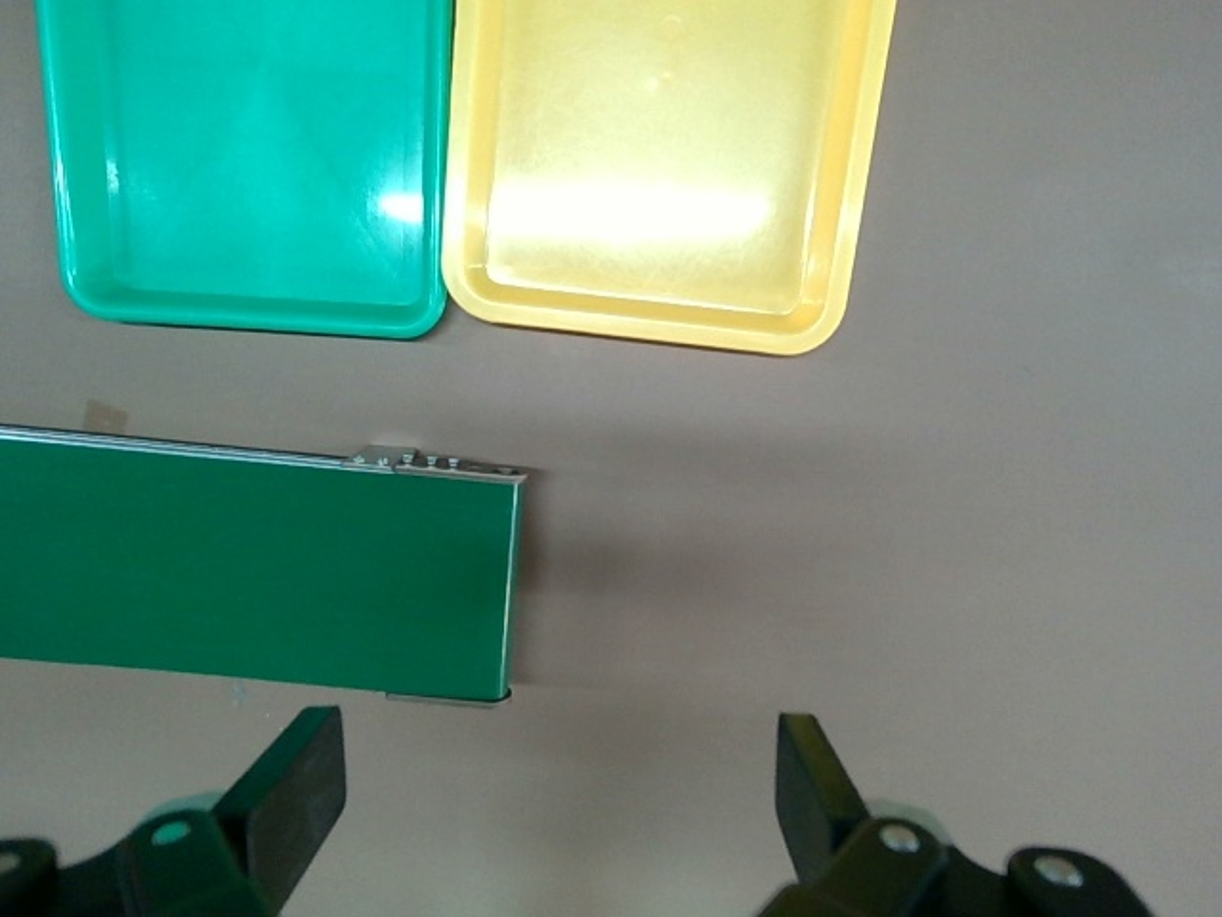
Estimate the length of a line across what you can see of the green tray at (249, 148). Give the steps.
True size ≈ 24.7 cm
Edge pixels: (52, 169), (442, 169)
Size in pixels = 442 − 52 = 390 px
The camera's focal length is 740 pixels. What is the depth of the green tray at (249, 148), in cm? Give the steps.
Distance = focal length × true size / size in pixels = 740 × 24.7 / 390 = 46.9 cm
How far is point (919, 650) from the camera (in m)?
0.56
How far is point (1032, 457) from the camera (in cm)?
52.8
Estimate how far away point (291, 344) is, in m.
0.51
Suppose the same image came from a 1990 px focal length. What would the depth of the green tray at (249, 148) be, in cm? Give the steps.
Distance = focal length × true size / size in pixels = 1990 × 24.7 / 390 = 126.0 cm
